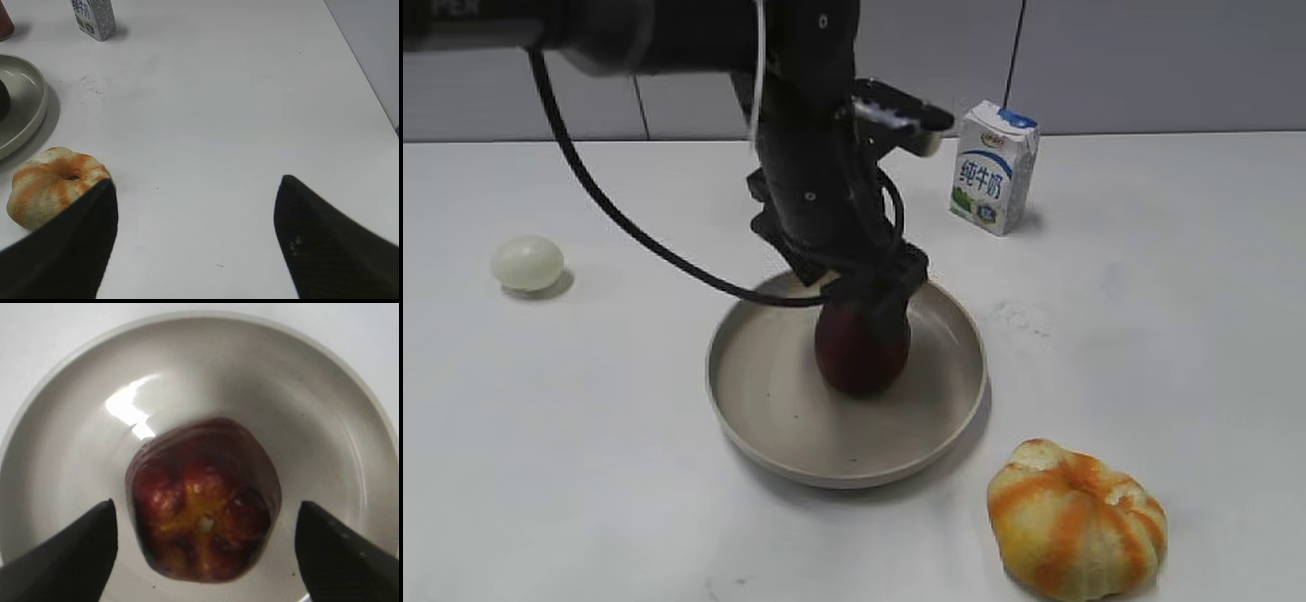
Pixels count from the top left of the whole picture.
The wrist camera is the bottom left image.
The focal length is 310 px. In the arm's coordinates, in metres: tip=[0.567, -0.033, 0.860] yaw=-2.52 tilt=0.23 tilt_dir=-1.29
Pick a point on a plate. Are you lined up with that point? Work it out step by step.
Plate: pixel (324, 408)
Where the gripper would land: (197, 484)
Gap right in the picture ≈ 0.069 m
Gap up in the picture ≈ 0.043 m
Picture right, in the arm's axes = (cos(yaw), sin(yaw)) = (cos(-2.52), sin(-2.52)) = (-0.813, -0.582)
Picture up, in the arm's axes = (-sin(yaw), cos(yaw)) = (0.582, -0.813)
Move = gap right * picture right + gap up * picture up = 0.069 * (-0.813, -0.582) + 0.043 * (0.582, -0.813) = (-0.031, -0.075) m
Target = tip + move = (0.567, -0.033) + (-0.031, -0.075) = (0.536, -0.108) m
Length of the move = sqrt((-0.031)^2 + (-0.075)^2) = 0.081 m
Lined up (within 0.02 m)? 0.081 >= 0.02, so no
